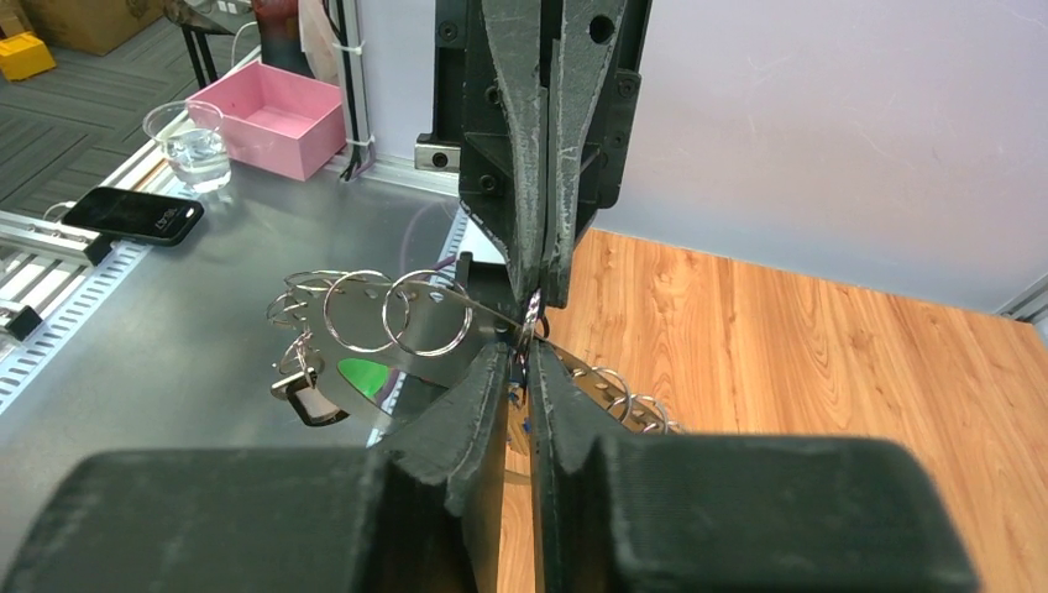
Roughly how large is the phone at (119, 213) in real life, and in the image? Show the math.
True size ≈ 14.6 cm
Endpoints: (75, 206), (193, 225)
Size in the image = √((193 − 75)² + (225 − 206)²) = 120 px
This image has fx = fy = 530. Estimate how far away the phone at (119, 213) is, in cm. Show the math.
Depth = focal length × true size / size in the image = 530 × 14.6 / 120 = 64.5 cm
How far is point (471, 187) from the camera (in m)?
0.190
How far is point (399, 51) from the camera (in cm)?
67.7
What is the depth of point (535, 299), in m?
0.130
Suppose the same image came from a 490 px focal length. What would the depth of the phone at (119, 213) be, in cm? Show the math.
Depth = focal length × true size / size in the image = 490 × 14.6 / 120 = 59.6 cm
